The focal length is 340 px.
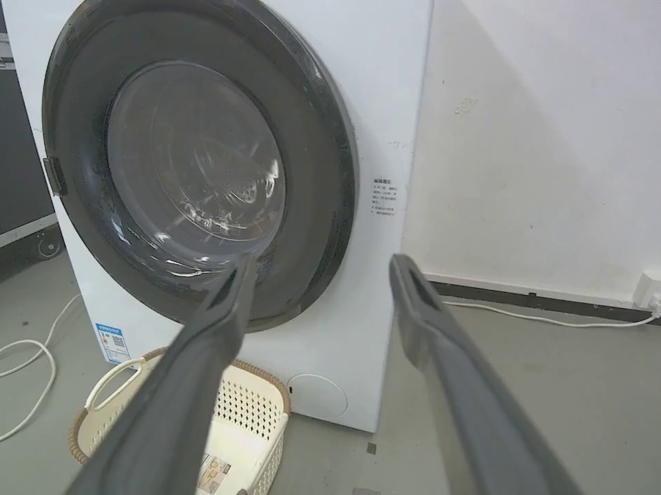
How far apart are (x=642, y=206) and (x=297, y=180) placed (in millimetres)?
933

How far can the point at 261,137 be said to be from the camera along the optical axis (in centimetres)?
44.8

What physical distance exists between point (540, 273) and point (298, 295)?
0.812m

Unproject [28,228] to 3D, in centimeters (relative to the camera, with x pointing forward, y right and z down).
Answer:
(109.3, -105.0, -6.6)

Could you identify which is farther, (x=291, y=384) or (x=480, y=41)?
(x=480, y=41)

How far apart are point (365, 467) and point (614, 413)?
54.0 centimetres

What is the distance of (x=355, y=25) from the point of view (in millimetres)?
357

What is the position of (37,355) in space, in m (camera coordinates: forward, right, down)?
(0.783, -0.730, 0.270)

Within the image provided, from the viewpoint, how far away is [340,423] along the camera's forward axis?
24.82 inches

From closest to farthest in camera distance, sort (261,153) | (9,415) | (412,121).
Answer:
(412,121) → (261,153) → (9,415)

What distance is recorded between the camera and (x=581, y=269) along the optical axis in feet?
3.105

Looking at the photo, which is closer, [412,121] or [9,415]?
[412,121]

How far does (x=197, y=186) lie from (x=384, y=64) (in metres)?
0.333

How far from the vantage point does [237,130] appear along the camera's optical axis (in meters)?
0.457

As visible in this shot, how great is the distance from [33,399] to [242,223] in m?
0.635

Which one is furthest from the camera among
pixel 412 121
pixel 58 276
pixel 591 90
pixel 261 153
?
pixel 58 276

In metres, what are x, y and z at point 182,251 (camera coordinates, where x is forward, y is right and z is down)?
(0.569, -0.255, 0.008)

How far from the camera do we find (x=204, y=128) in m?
0.473

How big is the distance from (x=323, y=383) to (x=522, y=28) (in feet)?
2.864

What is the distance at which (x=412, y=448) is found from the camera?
0.629 m

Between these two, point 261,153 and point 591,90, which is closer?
point 261,153

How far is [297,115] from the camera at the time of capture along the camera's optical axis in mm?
381

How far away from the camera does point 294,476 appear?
57.3 centimetres
